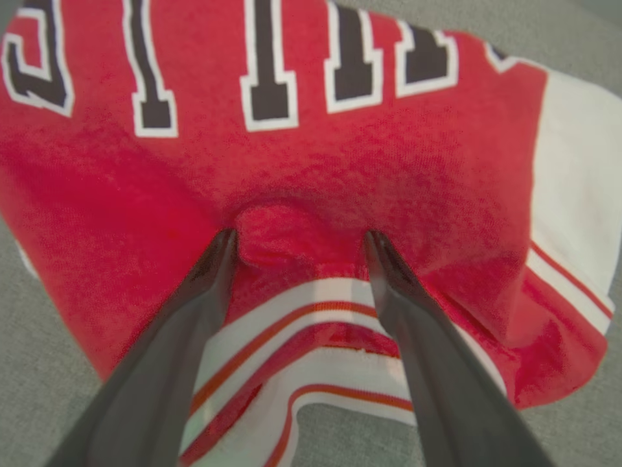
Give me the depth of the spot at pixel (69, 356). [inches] Around 5.2 inches
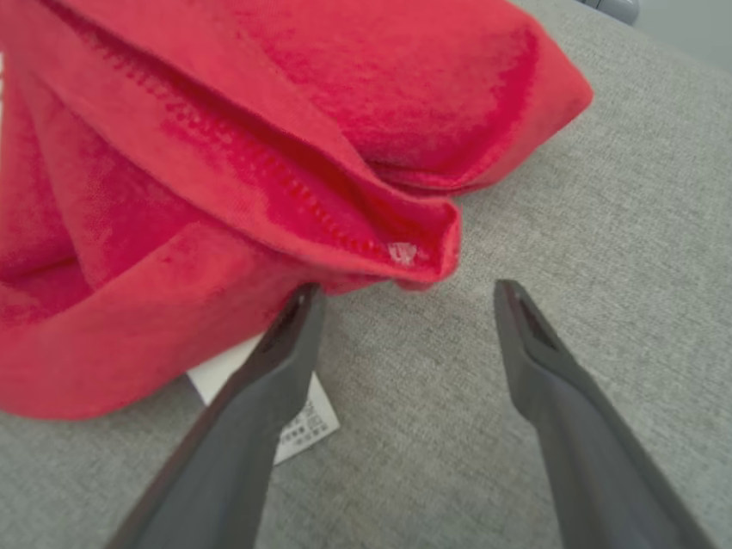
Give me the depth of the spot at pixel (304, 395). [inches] Around 3.6 inches
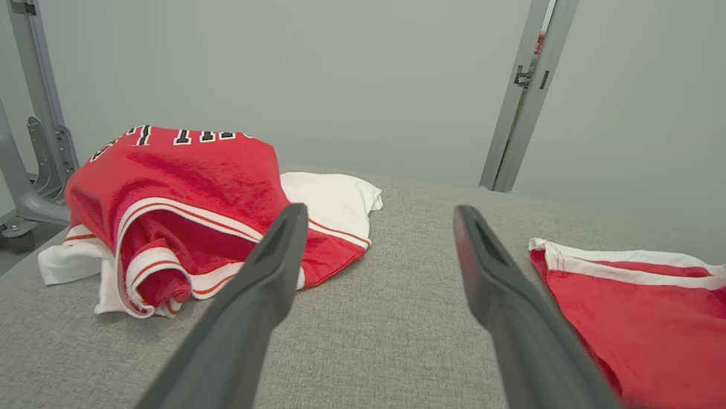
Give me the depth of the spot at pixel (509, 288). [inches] Around 3.0 inches
